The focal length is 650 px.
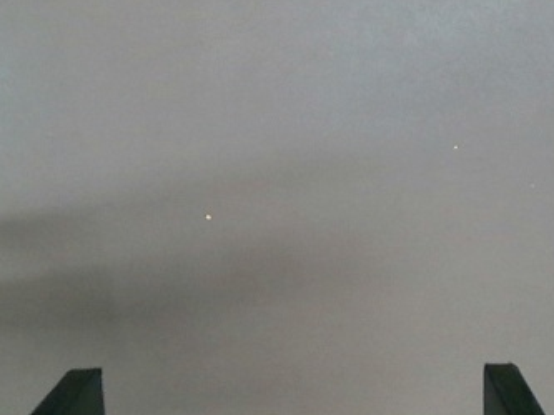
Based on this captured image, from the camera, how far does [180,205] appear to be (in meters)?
0.64

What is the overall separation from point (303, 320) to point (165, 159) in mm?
207

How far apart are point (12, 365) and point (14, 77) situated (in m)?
0.29

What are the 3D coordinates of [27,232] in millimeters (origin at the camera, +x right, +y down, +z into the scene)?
(-244, 23, 662)

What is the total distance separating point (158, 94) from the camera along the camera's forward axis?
2.025 ft

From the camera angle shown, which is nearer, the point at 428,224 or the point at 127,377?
the point at 428,224

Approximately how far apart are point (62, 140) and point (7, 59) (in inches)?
3.66

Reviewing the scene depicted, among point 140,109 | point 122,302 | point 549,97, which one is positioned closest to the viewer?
point 549,97

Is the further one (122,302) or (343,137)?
(122,302)

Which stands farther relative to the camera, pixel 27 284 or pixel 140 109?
pixel 27 284

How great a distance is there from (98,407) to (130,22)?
50.3cm

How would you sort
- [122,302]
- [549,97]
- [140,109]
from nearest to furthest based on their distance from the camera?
[549,97] < [140,109] < [122,302]

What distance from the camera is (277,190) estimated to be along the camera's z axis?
2.045ft

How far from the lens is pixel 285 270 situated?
25.16 inches

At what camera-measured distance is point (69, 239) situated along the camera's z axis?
65.9cm

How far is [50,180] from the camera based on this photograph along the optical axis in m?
0.65

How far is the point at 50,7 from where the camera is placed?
612 millimetres

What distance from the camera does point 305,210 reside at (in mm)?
624

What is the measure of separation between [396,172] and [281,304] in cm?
17.2

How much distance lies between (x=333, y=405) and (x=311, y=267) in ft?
0.47

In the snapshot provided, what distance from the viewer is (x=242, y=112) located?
0.61 metres

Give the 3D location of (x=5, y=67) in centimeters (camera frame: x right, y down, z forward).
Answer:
(-25.8, -13.5, 63.0)

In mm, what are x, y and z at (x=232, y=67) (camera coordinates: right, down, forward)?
(-42, -132, 604)
